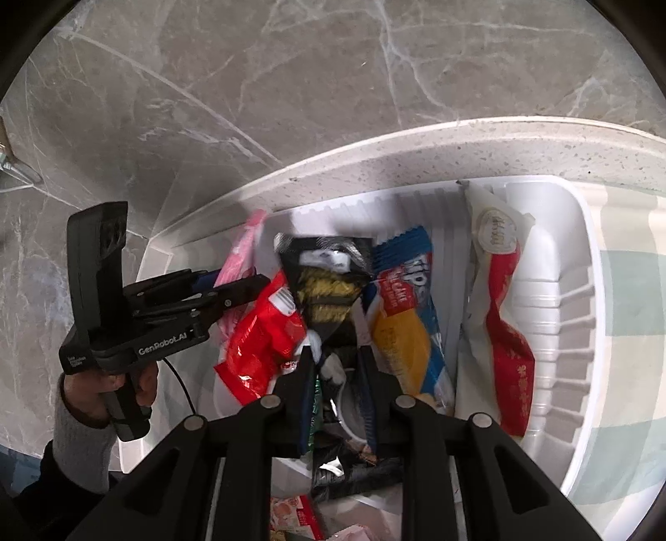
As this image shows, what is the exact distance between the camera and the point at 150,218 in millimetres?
333

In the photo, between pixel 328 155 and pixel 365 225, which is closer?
pixel 328 155

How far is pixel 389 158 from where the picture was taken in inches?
5.52

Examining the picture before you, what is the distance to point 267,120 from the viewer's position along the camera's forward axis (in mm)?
139

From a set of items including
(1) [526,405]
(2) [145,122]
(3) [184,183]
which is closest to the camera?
(1) [526,405]

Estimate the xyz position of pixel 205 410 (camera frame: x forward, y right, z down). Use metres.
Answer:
(0.257, -0.159, 0.151)

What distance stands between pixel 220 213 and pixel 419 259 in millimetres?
229

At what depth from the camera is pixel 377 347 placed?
0.408ft

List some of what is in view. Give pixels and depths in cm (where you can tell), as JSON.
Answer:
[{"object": "white ribbed plastic tray", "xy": [575, 300]}, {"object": "shiny red packet", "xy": [258, 337], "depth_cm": 17.2}]

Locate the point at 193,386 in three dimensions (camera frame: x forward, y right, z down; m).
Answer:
(0.284, -0.188, 0.132)

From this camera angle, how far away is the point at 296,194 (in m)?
0.200

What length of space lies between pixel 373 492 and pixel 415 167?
7.67 inches

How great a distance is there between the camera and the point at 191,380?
0.289m

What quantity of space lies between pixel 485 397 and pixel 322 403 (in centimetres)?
7.8

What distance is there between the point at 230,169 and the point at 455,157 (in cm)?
18.3

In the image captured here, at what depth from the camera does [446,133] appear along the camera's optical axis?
0.115 m

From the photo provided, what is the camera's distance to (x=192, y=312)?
0.468 ft

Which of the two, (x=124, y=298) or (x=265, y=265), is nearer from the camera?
(x=124, y=298)
